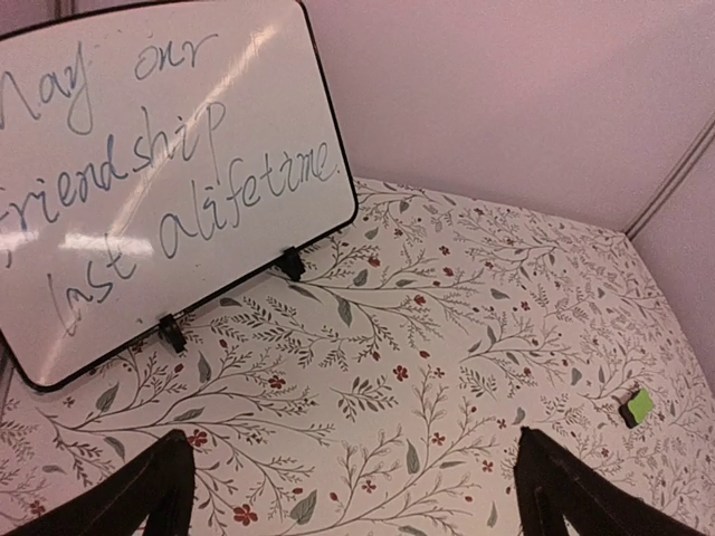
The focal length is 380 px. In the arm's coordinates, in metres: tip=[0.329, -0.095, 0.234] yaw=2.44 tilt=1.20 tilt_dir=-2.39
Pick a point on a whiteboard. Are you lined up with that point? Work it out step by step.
Whiteboard: at (172, 153)
Where the gripper would land if lowered straight down: (270, 510)
Error right in the picture ~ -0.141 m
Error up in the picture ~ 0.257 m
Picture right, in the arm's axes = (cos(yaw), sin(yaw)) = (cos(2.44), sin(2.44)) = (-0.764, 0.645)
Picture up, in the arm's axes = (-sin(yaw), cos(yaw)) = (-0.645, -0.764)
Move = error right * picture right + error up * picture up = -0.141 * (-0.764, 0.645) + 0.257 * (-0.645, -0.764) = (-0.058, -0.287) m
Target = tip + move = (0.329, -0.095) + (-0.058, -0.287) = (0.271, -0.382) m
Length of the move = sqrt((-0.058)**2 + (-0.287)**2) = 0.293 m
Lined up (within 0.02 m)? 0.293 >= 0.02, so no
